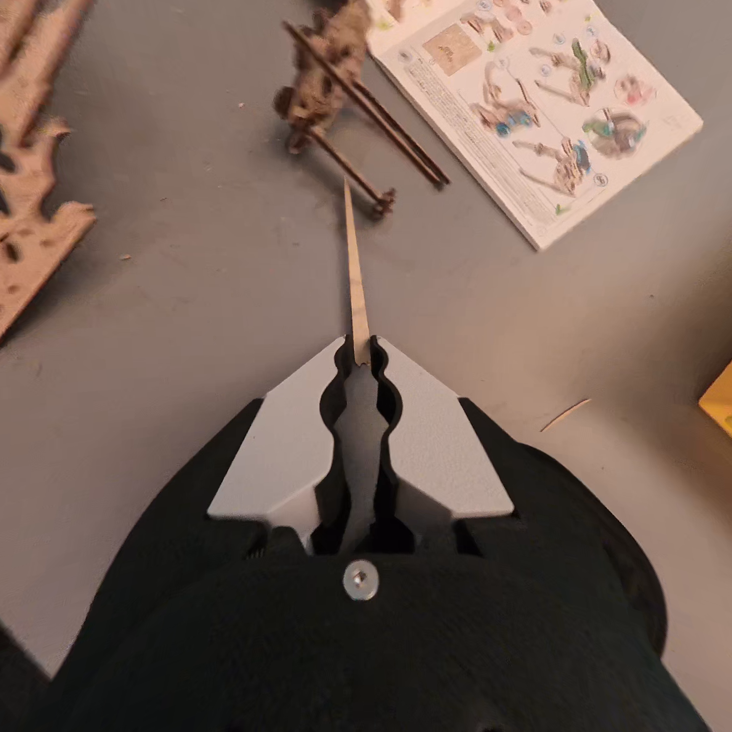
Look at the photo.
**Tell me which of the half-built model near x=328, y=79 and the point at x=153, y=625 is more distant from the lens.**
The half-built model near x=328, y=79

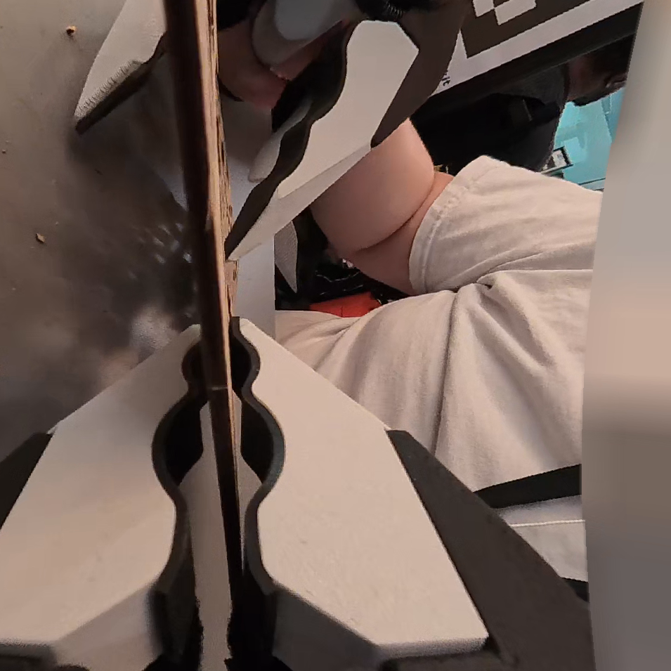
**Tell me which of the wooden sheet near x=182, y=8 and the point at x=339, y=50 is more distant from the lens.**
The point at x=339, y=50

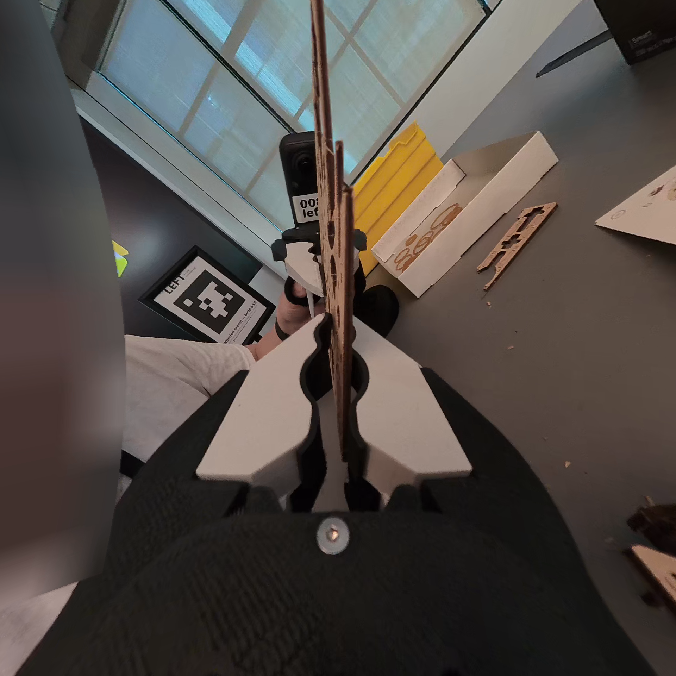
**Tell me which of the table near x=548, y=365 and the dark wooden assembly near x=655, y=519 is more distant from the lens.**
The table

